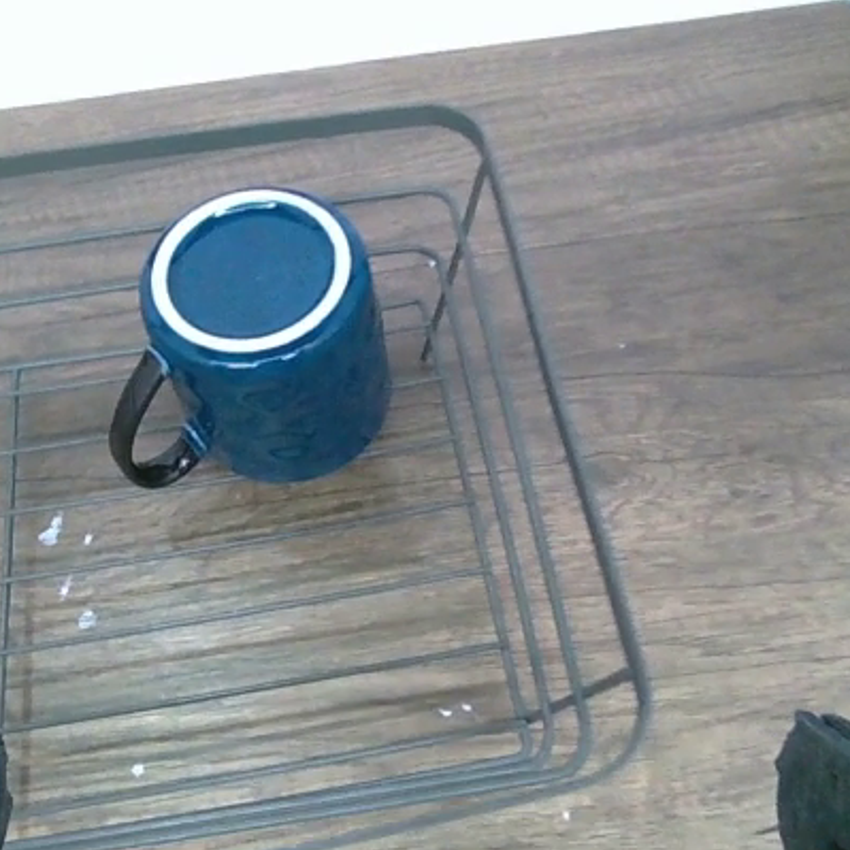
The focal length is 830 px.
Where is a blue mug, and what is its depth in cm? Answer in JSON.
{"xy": [260, 314], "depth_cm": 28.3}
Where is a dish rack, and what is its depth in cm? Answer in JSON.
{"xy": [233, 672], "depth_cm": 33.2}
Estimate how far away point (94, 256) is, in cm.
43.8
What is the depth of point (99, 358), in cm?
40.6
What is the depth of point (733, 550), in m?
0.351
